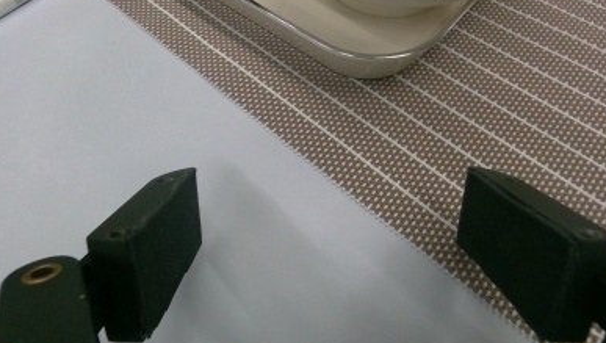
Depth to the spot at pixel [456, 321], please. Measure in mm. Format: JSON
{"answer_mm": 96}
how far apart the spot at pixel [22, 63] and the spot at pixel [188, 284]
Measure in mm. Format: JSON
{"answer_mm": 124}
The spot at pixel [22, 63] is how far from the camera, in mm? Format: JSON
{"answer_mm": 143}
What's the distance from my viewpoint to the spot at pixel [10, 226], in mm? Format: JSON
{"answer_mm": 113}
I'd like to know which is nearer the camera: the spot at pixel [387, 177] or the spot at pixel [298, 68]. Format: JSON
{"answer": "spot at pixel [387, 177]"}
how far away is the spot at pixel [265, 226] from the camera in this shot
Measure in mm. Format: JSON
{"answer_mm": 109}
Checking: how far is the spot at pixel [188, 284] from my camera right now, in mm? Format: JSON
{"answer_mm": 103}
